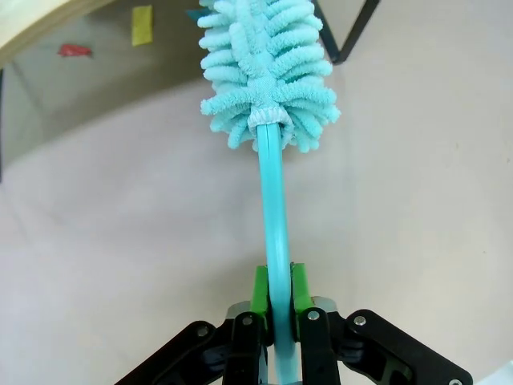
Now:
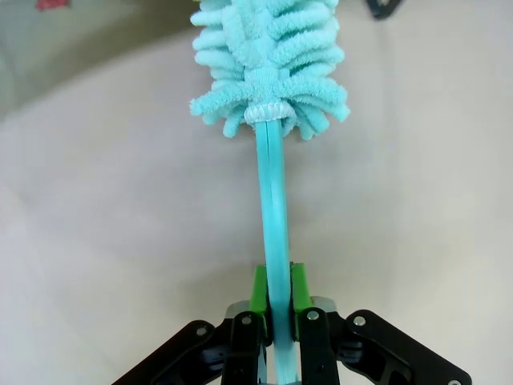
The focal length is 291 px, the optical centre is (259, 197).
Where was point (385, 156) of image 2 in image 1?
[346, 170]
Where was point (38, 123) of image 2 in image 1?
[67, 154]
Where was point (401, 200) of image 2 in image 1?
[362, 202]
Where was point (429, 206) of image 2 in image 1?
[385, 205]
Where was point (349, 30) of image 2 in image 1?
hidden
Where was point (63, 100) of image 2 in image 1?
[90, 136]
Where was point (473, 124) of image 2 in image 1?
[418, 138]
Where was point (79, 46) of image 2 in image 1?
[102, 91]
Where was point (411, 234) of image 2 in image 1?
[373, 228]
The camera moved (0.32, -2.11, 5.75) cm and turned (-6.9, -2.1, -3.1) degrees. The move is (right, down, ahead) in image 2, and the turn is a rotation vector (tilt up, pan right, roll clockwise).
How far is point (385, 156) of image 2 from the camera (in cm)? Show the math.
In image 1: (346, 170)
Lens distortion: too large to triangulate
Depth ≈ 17.4 cm
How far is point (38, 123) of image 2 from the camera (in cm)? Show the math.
In image 1: (67, 154)
Lens distortion: too large to triangulate
Depth ≈ 18.3 cm
